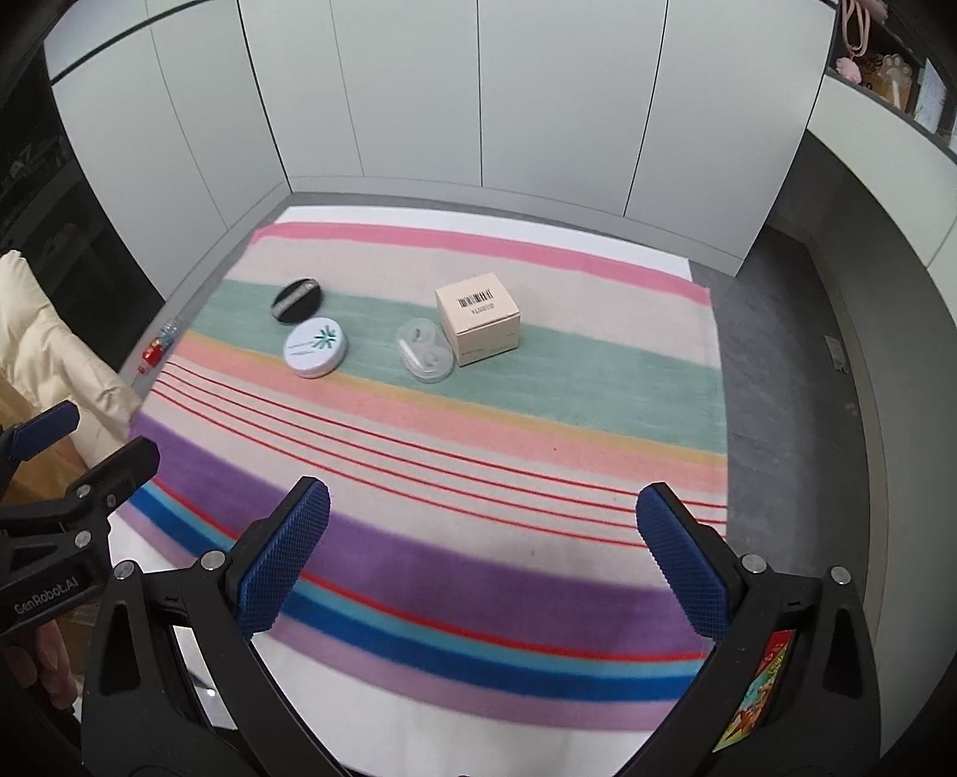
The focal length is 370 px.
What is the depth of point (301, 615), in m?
0.194
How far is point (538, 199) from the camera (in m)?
1.085
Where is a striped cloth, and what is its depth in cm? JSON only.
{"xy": [479, 586], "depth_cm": 21.0}
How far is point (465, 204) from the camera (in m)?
1.185
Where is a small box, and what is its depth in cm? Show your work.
Location: (479, 314)
Edges: (467, 279), (493, 355)
Span in pixels = √((493 − 467)² + (355 − 279)²) = 80 px
True span ≈ 6.3 cm
Depth = focal length × true span / span in pixels = 370 × 6.3 / 80 = 29.1 cm
